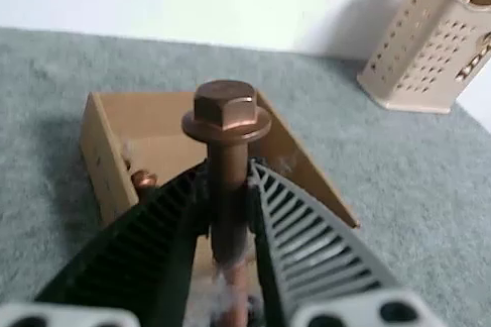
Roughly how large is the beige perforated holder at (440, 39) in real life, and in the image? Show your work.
Physical size ≈ 16.2 cm
Edges: (399, 109), (466, 3)
Apparent size = √((466 − 399)² + (109 − 3)²) = 125 px
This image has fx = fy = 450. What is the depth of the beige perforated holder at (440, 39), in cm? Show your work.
Distance = focal length × physical size / apparent size = 450 × 16.2 / 125 = 58.3 cm
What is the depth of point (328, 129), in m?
0.512
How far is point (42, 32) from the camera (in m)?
0.453
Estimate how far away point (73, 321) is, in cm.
7.5
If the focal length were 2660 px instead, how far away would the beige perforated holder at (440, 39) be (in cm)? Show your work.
Distance = focal length × physical size / apparent size = 2660 × 16.2 / 125 = 344.7 cm
